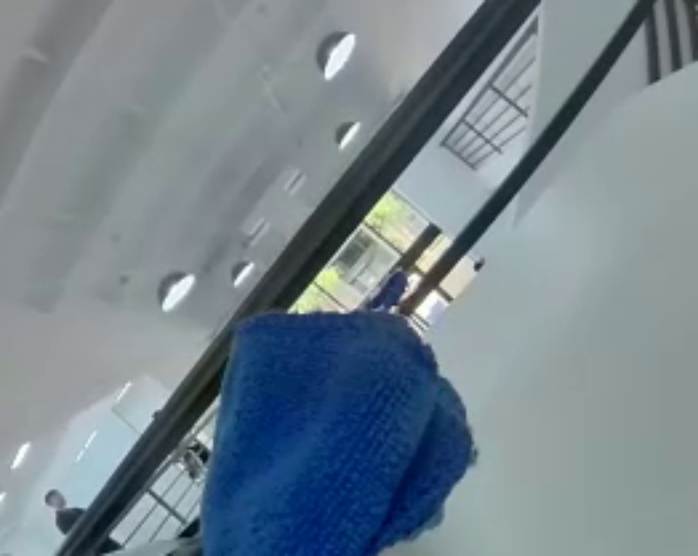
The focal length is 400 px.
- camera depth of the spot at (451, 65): 77 cm
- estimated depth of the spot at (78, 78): 306 cm
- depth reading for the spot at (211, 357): 78 cm
